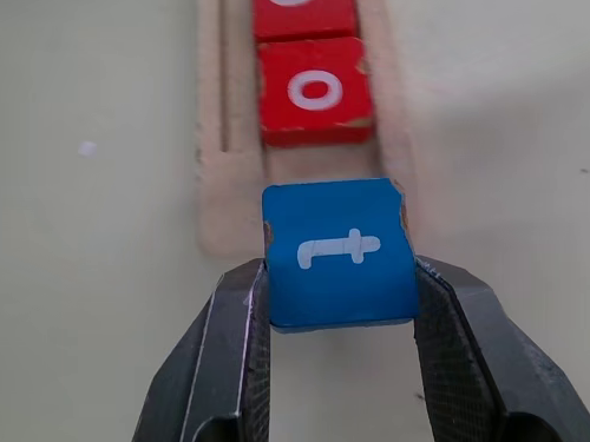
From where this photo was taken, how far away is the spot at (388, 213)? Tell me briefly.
The spot at (388, 213) sits 0.101 metres from the camera.
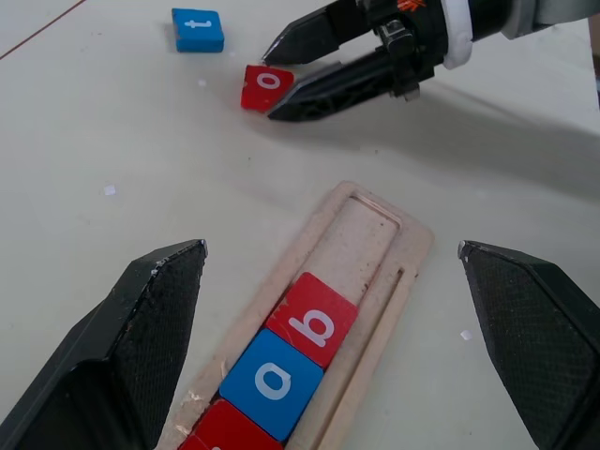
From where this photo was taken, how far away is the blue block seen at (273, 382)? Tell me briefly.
The blue block seen at (273, 382) sits 0.142 metres from the camera.
